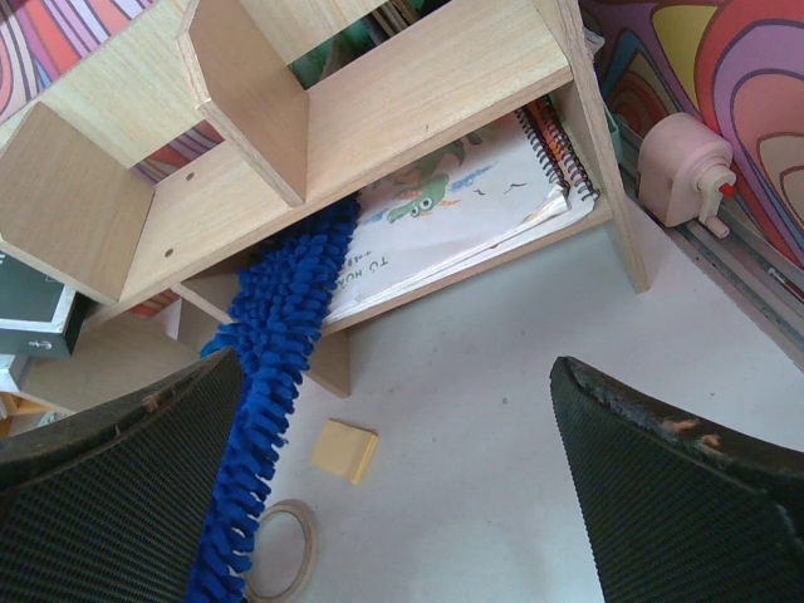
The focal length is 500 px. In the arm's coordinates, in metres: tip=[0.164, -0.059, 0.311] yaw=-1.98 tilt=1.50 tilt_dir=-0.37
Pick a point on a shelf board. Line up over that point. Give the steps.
Shelf board: pixel (472, 62)
Going straight down, the gripper lands at: (594, 540)
Gap right in the image ≈ 0.021 m (as if seen from straight overhead; perspective puts the point's pixel left of the landing spot)
Gap up in the image ≈ 0.242 m
Image right, in the arm's axes = (cos(yaw), sin(yaw)) = (cos(-1.98), sin(-1.98)) = (-0.398, -0.917)
Image up, in the arm's axes = (-sin(yaw), cos(yaw)) = (0.917, -0.398)
Move = gap right × image right + gap up × image up = 0.021 × (-0.398, -0.917) + 0.242 × (0.917, -0.398) = (0.214, -0.116) m
New position = tip + move = (0.164, -0.059) + (0.214, -0.116) = (0.378, -0.175) m
Length of the move = √(0.214² + (-0.116)²) = 0.243 m
Lined up before the move (within 0.02 m)? 0.243 ≥ 0.02, so no
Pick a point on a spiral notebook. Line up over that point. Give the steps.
Spiral notebook: pixel (498, 189)
Going straight down, the gripper lands at: (594, 540)
Gap right in the image ≈ 0.001 m
Gap up in the image ≈ 0.240 m
Image right, in the arm's axes = (cos(yaw), sin(yaw)) = (cos(-1.98), sin(-1.98)) = (-0.398, -0.917)
Image up, in the arm's axes = (-sin(yaw), cos(yaw)) = (0.917, -0.398)
Move = gap right × image right + gap up × image up = 0.001 × (-0.398, -0.917) + 0.240 × (0.917, -0.398) = (0.220, -0.096) m
New position = tip + move = (0.164, -0.059) + (0.220, -0.096) = (0.384, -0.155) m
Length of the move = √(0.220² + (-0.096)²) = 0.240 m
Lined up before the move (within 0.02 m)? 0.240 ≥ 0.02, so no
